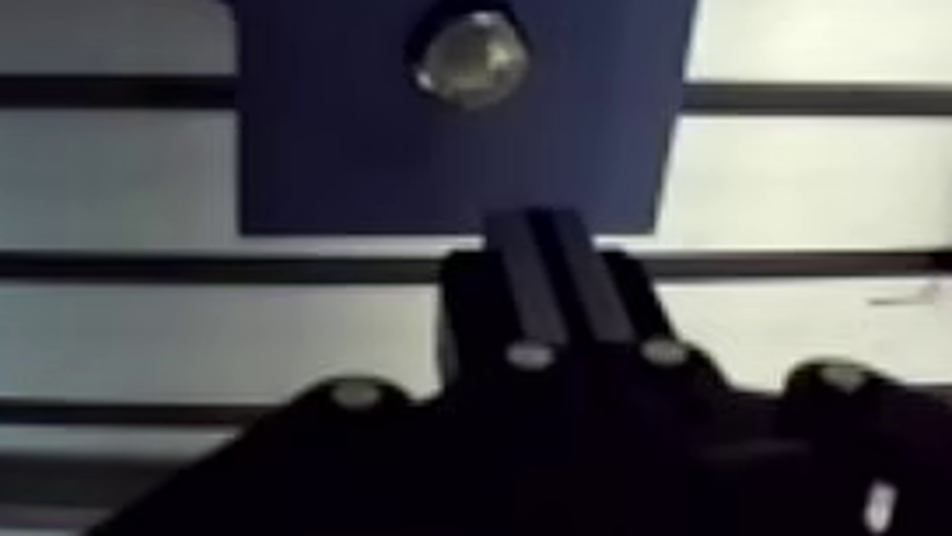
I'd like to know the width of the bolt near (474, 57). Report lengths in centimeters. Roughly is fine.
2
what is distance of the bolt near (474, 57) to the camera
Report lengths in centimeters. Roughly is fine.
21
